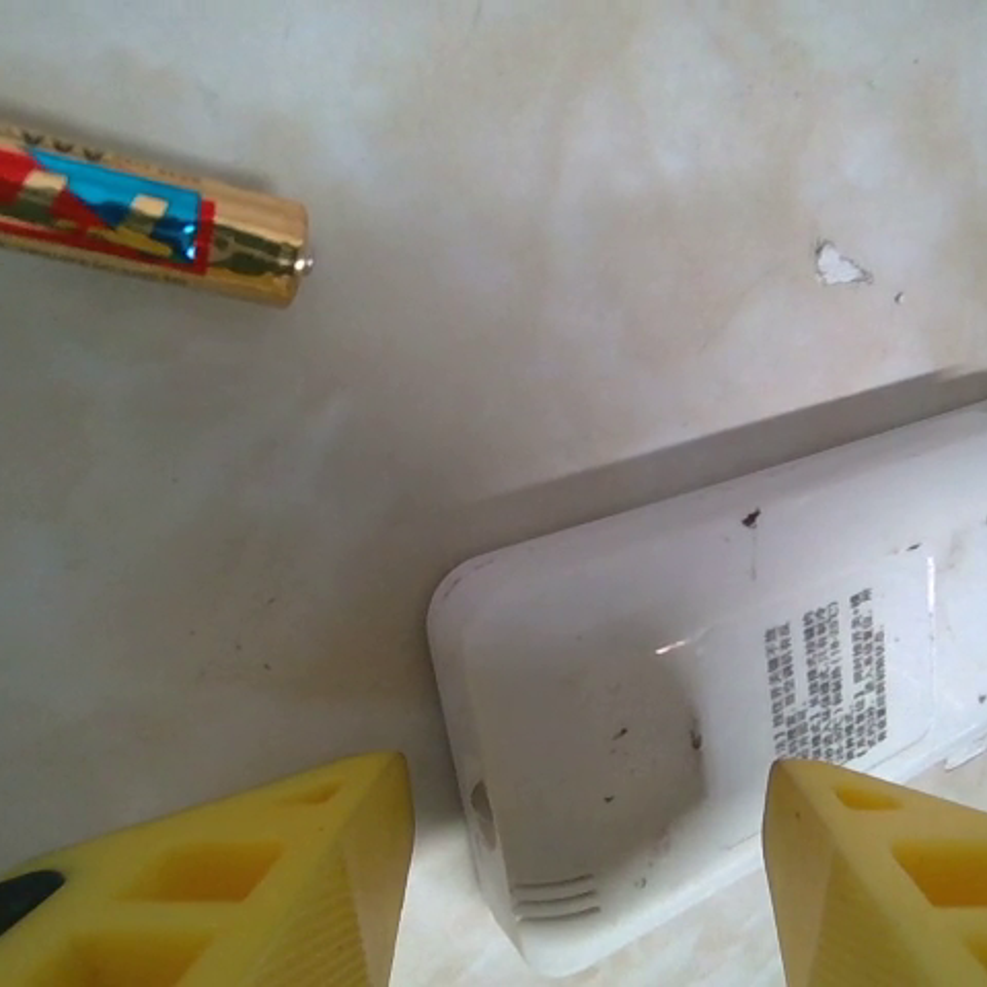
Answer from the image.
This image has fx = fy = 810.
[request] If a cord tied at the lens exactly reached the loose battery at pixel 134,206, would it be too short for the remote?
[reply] Yes.
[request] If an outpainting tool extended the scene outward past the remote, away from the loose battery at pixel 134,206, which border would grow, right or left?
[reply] Right.
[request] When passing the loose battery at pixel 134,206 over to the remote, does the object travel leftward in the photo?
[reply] No.
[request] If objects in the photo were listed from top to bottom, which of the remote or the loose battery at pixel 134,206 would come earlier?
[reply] The loose battery.
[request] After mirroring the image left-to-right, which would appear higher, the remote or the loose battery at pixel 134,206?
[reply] The loose battery.
